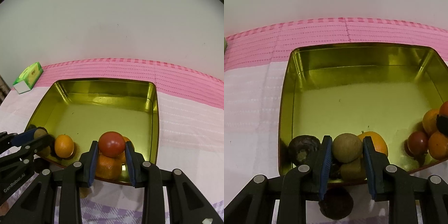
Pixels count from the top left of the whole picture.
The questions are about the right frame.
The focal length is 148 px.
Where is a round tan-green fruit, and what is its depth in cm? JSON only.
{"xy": [347, 147], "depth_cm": 10.6}
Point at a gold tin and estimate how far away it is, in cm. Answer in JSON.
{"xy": [288, 92], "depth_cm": 17.0}
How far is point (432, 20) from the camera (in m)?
0.345
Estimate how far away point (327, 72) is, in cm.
23.2
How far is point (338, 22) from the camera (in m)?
0.322
